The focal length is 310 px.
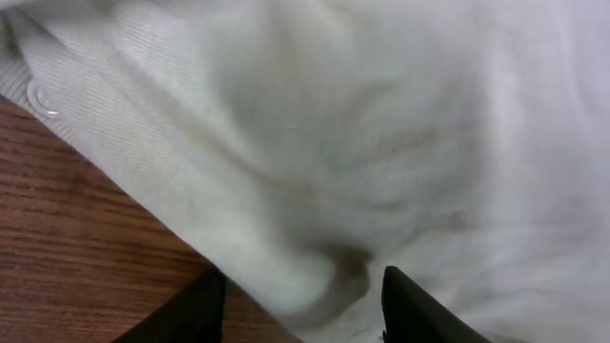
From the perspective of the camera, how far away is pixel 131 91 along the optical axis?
7.3 cm

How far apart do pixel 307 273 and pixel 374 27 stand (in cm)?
7.8

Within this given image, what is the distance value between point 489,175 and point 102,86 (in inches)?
4.72

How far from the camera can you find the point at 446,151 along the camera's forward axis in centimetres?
10.0

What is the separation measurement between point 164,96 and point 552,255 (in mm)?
160

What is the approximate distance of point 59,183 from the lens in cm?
7.7

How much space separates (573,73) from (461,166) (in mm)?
46

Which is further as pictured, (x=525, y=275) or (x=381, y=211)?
(x=525, y=275)

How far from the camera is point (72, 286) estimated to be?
0.09m

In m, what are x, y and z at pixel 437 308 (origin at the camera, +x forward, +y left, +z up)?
(0.067, -0.029, -0.030)

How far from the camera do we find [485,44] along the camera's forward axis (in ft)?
0.29

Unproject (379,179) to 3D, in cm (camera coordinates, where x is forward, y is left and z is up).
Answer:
(9.7, -2.3, -0.2)

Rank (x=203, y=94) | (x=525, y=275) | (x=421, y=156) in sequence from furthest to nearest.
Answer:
(x=525, y=275) > (x=421, y=156) > (x=203, y=94)

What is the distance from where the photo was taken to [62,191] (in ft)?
0.26

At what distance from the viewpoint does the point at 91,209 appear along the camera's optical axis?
81 millimetres

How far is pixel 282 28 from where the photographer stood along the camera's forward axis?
7.5 centimetres

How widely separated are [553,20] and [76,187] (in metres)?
0.14

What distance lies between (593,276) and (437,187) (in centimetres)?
10.5

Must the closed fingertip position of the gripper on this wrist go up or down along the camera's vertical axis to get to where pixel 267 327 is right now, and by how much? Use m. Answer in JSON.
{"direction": "down", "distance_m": 0.022}

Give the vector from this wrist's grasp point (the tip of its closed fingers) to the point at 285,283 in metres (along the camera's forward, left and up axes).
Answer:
(0.009, 0.006, -0.004)

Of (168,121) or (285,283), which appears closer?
(168,121)

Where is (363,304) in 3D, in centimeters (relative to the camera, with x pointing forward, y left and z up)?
(11.7, -2.2, -5.0)

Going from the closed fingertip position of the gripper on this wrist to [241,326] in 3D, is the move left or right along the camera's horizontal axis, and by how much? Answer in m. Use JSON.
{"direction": "left", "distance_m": 0.022}

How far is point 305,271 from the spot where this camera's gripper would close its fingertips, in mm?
9

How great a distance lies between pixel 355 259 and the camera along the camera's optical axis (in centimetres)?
10.8

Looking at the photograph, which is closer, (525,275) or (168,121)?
(168,121)

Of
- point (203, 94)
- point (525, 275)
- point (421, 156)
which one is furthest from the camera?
point (525, 275)
